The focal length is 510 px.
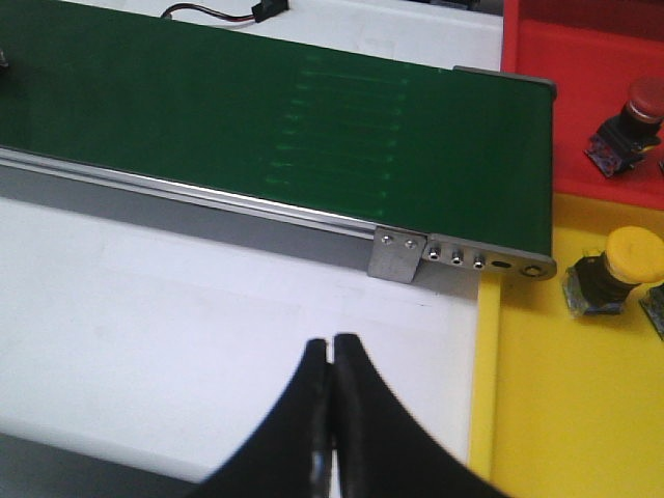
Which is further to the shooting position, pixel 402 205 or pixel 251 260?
pixel 251 260

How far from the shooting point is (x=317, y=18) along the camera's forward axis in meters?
0.526

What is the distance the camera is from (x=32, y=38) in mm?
398

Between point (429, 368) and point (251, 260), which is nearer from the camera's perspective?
point (429, 368)

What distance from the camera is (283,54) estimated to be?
1.302ft

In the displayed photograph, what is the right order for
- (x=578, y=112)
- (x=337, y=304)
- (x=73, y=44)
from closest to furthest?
1. (x=337, y=304)
2. (x=73, y=44)
3. (x=578, y=112)

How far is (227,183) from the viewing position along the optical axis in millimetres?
337

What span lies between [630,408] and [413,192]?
7.86 inches

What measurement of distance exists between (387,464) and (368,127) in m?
0.317

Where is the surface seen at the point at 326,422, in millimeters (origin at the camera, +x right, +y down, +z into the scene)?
(0, 30, 84)

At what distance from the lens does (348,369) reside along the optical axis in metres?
0.095

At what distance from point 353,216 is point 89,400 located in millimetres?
208

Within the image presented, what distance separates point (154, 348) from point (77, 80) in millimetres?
203

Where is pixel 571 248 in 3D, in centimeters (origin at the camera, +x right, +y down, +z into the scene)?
(18.7, 0.9, 39.7)

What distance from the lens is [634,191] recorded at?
1.377ft

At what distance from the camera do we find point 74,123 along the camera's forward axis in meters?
0.357

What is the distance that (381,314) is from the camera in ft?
1.207

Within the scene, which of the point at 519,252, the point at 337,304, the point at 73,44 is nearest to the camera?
the point at 519,252

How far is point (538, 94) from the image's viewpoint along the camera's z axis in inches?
15.06

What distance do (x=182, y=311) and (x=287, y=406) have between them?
300 millimetres

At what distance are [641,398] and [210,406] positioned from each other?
28.4 centimetres

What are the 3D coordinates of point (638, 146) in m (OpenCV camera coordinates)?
(0.238, -0.069, 0.397)

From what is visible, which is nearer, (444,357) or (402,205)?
(402,205)
